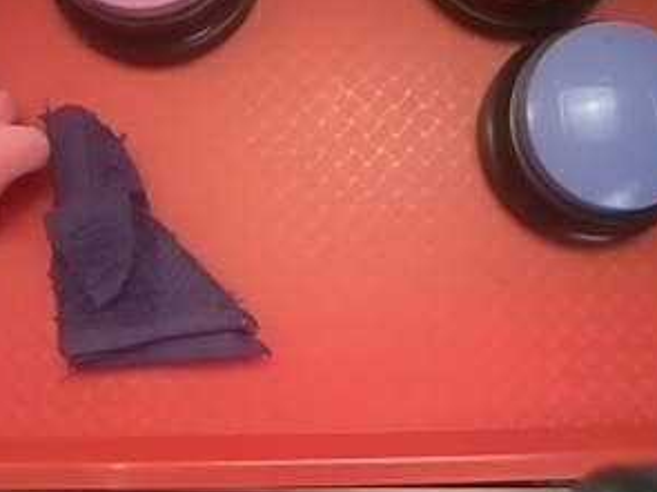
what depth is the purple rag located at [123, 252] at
26.5 centimeters
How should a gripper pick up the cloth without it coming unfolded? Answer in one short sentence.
Pinch all of its layers together and lift it slowly.
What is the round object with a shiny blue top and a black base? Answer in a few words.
A blue push button
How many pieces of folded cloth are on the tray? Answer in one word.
One
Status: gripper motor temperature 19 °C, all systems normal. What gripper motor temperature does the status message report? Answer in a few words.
19 °C
